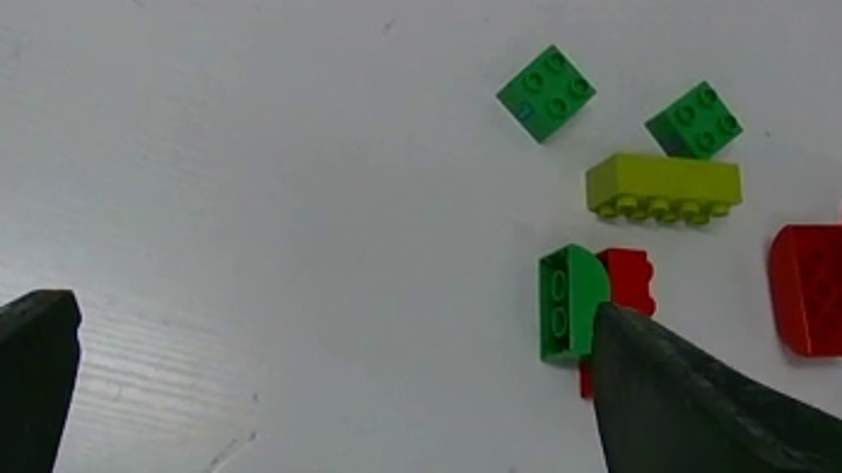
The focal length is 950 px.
Is the small green brick at 546,95 less than 50 centimeters from where the fingers end? Return a boolean.
=> True
